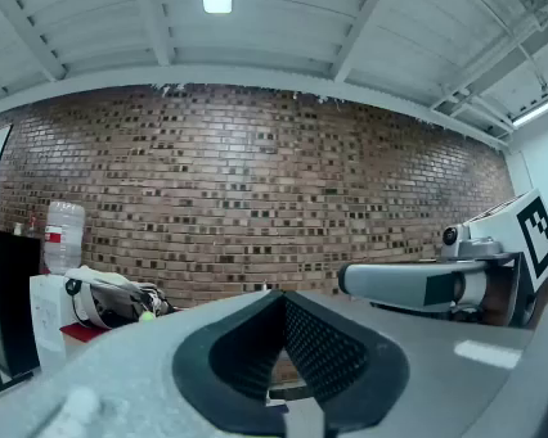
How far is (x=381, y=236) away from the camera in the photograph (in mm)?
1425

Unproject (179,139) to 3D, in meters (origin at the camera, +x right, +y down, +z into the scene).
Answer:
(-0.705, -0.578, 1.280)

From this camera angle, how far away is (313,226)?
4.438ft

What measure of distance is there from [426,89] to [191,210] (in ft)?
9.093

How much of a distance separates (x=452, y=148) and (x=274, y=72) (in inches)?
88.25

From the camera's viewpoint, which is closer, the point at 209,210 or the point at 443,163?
the point at 209,210

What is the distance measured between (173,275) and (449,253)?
1.356 m

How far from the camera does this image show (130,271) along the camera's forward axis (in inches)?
44.43

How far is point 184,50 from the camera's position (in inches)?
53.33

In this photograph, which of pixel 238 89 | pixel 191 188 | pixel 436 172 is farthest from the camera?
pixel 436 172

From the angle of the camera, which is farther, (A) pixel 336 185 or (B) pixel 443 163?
(B) pixel 443 163

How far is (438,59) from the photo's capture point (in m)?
1.198

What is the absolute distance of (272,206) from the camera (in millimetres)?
1326

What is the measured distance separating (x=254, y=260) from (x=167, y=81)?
64.86 inches

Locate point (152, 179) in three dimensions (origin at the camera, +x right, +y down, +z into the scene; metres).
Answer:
(-0.855, -0.265, 1.219)

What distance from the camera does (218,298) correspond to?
1201mm

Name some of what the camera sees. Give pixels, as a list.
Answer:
- bag [106, 297]

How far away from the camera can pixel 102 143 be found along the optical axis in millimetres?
1174
